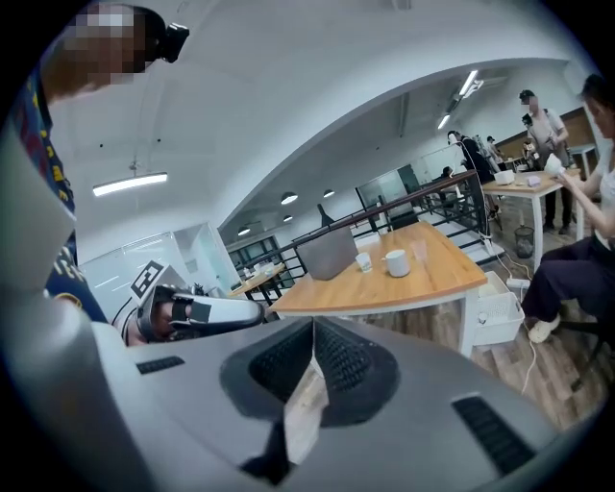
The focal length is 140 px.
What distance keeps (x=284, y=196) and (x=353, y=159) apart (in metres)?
3.446

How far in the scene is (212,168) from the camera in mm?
2710

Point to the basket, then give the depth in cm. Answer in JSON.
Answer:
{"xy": [327, 253], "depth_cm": 82.9}

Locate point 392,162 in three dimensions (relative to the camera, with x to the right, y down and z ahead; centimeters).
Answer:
(327.7, -341.8, 514.5)

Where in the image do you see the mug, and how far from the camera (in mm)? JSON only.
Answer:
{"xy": [396, 263], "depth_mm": 518}

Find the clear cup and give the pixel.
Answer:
(421, 253)

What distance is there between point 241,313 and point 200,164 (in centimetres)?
380.9

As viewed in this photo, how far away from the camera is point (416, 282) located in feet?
1.432

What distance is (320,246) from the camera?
807 mm

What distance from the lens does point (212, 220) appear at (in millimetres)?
3202

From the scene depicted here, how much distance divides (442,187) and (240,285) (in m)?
2.682

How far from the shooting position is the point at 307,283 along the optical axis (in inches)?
36.93

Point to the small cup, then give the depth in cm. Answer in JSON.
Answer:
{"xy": [363, 261], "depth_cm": 69.9}

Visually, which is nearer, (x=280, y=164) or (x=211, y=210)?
(x=280, y=164)

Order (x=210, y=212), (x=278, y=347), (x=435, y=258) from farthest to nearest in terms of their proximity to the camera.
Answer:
(x=210, y=212) → (x=435, y=258) → (x=278, y=347)

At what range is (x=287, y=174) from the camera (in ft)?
15.079

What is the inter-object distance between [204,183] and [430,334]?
475.9 cm

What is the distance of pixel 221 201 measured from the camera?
2936 mm

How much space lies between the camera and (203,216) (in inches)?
118.57

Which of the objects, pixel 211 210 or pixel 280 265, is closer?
pixel 280 265

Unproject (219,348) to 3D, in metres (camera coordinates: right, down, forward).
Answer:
(-0.042, 0.046, 0.049)
